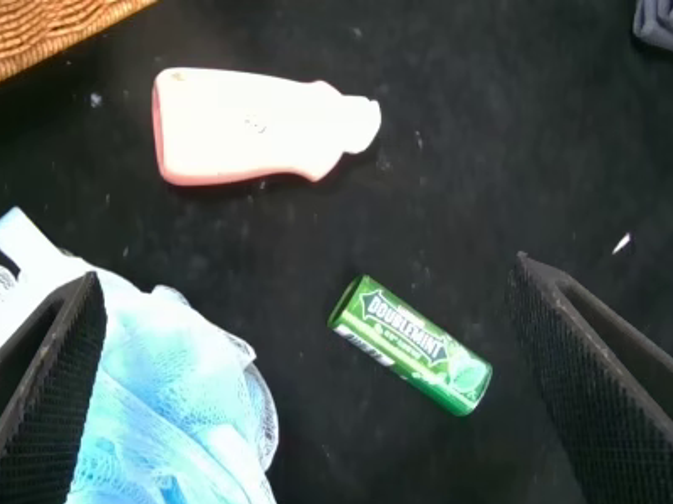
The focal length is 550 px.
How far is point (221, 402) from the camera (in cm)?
15.6
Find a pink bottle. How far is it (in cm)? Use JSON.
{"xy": [238, 127], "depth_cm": 24.9}
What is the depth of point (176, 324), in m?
0.15
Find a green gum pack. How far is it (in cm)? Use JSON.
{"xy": [412, 346], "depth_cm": 25.9}
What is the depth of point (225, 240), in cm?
26.2
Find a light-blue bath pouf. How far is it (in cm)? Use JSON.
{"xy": [154, 439], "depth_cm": 13.4}
